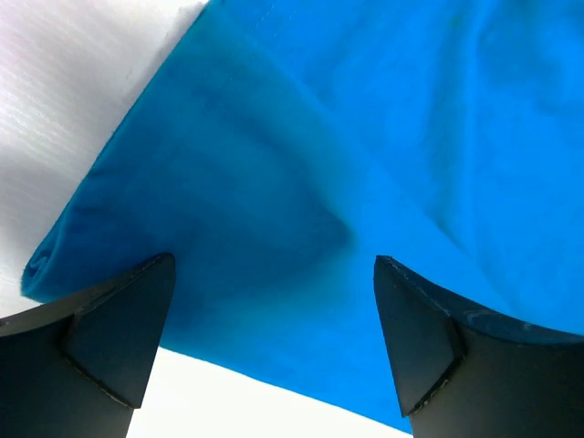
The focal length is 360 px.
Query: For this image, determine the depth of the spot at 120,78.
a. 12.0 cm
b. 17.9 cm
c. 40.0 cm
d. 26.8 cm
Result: a
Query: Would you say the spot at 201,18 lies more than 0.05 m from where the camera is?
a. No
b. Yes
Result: b
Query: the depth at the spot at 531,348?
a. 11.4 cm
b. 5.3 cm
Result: b
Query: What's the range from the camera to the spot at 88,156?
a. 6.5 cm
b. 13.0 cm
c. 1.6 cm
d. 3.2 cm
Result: b
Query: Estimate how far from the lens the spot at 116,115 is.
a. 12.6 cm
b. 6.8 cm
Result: a
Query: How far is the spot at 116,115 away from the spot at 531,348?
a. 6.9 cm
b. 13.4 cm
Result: b
